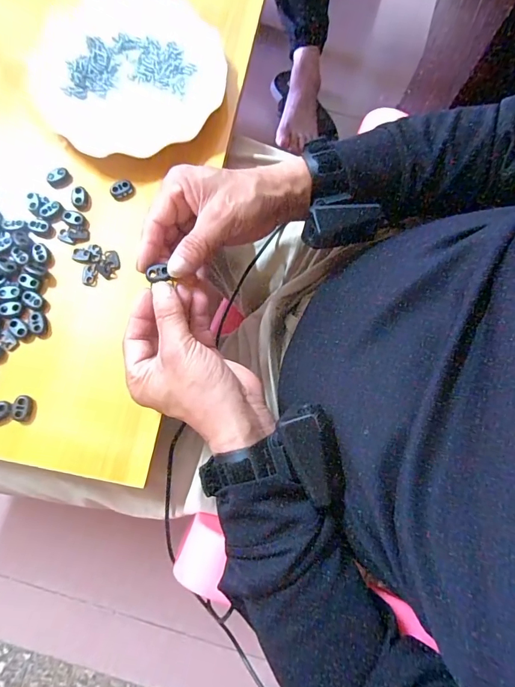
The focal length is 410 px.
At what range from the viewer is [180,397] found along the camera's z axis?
286 millimetres

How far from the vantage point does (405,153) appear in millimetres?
356

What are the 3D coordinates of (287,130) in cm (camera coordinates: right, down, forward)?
(6.6, -46.5, 88.5)

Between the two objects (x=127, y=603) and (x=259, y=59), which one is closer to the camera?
(x=127, y=603)

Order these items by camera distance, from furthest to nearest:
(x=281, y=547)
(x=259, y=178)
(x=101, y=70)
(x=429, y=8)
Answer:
(x=429, y=8), (x=101, y=70), (x=259, y=178), (x=281, y=547)

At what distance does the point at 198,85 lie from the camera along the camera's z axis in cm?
41.0

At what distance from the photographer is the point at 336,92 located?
1.06 meters

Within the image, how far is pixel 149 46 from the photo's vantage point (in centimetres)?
41.8

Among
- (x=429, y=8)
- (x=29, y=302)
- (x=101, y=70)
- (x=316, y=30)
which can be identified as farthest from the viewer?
(x=429, y=8)

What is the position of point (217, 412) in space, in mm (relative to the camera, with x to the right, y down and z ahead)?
(-28, 48, 282)

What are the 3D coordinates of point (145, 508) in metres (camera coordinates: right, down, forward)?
(-0.107, 0.158, 0.387)

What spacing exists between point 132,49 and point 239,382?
0.37m

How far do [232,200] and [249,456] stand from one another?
192 mm

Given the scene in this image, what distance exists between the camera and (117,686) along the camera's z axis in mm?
742

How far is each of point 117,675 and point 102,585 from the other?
15.3cm

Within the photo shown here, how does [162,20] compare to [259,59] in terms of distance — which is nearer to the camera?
[162,20]

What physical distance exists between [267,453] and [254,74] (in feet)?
3.77

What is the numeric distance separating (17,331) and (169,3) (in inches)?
14.41

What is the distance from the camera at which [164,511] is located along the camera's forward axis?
38.4cm

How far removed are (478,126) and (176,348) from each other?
0.32 metres

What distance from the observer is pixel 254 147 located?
462 millimetres

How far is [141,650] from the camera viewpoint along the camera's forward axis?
2.492ft

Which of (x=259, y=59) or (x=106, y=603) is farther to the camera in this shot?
(x=259, y=59)
